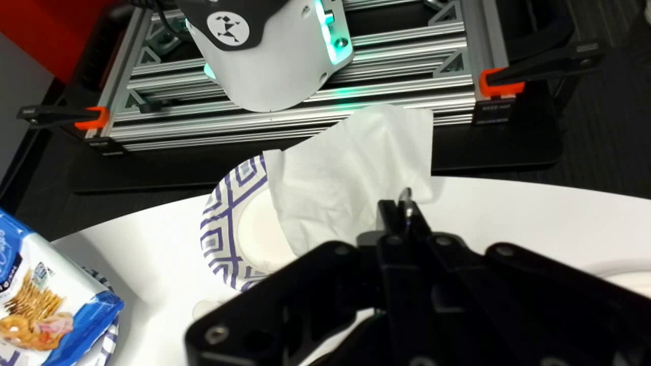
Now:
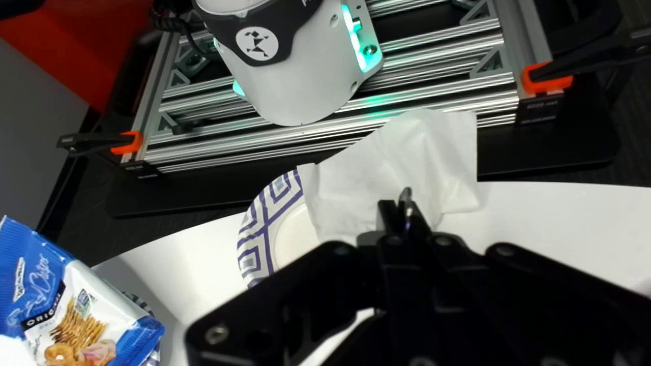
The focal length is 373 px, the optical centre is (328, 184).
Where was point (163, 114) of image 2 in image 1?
[131, 91]
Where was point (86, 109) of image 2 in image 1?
[50, 81]
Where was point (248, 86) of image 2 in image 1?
[219, 69]
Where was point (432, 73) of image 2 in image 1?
[398, 70]
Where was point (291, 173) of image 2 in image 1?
[257, 158]
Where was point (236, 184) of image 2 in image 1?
[202, 166]
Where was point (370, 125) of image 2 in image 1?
[335, 116]
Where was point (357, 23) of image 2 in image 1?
[330, 16]
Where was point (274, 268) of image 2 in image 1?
[237, 249]
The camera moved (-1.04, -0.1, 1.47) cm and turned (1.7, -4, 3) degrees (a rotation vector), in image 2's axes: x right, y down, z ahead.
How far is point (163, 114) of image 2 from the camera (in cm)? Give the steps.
Same point in image 1: (131, 91)
Lens distortion: small
With the camera's turn undone = (131, 91) rotated by (-1.7, 4, -3) degrees = (160, 115)
Shift in x = 160 - 163 = -3 px, too small to triangulate
Depth: about 49.8 cm
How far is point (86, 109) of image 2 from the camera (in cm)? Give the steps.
Same point in image 1: (50, 81)
Lens distortion: small
With the camera's turn undone = (50, 81) rotated by (-1.7, 4, -3) degrees = (86, 111)
Shift in y = 111 - 109 = 2 px, too small to triangulate
Depth: about 181.3 cm
